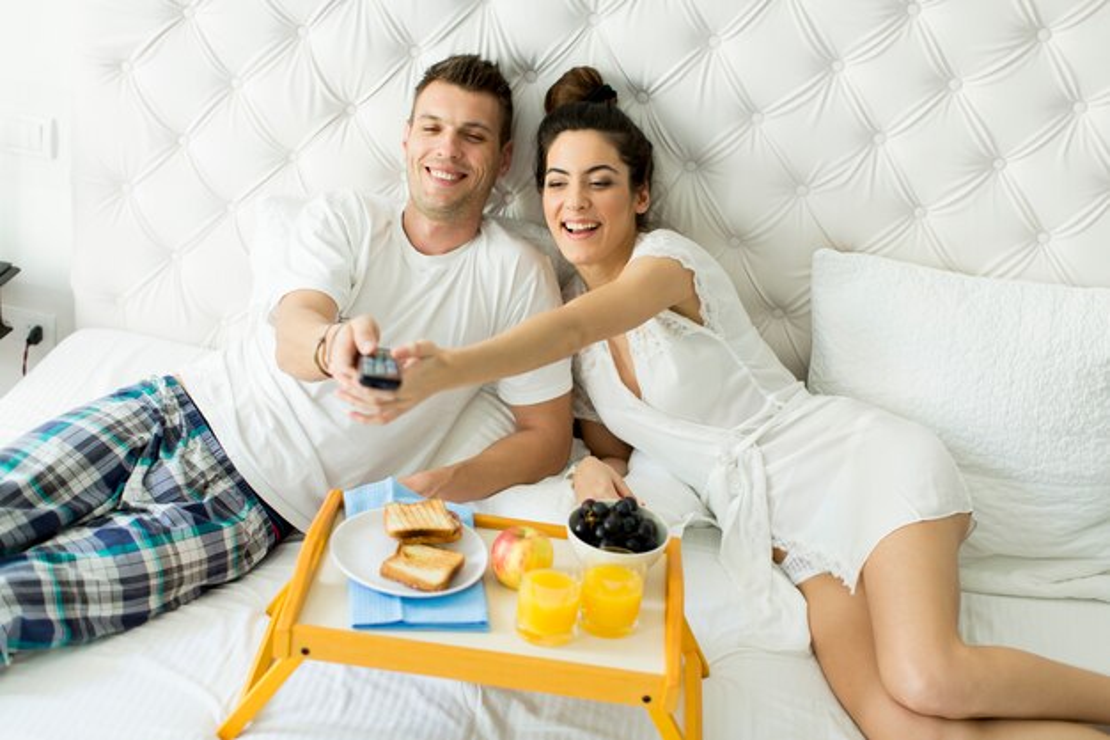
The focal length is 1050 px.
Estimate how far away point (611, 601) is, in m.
1.371
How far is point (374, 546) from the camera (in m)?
1.478
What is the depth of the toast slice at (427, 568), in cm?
142.0
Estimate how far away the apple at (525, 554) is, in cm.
145.2
